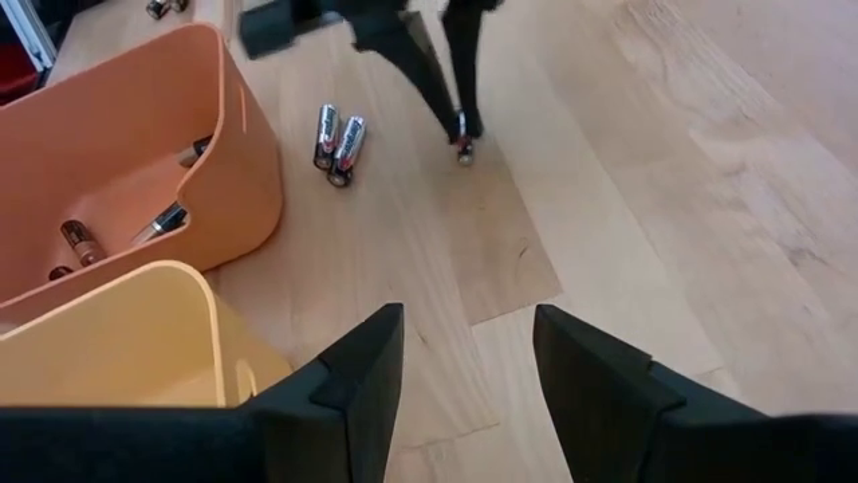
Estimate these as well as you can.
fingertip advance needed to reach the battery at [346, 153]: 180 millimeters.
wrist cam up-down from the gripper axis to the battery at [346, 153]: Up: 12 millimeters.
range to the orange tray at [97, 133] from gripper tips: 328 millimeters.
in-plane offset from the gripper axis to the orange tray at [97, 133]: Left: 247 millimeters, up: 21 millimeters.
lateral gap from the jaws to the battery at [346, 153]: Left: 65 millimeters.
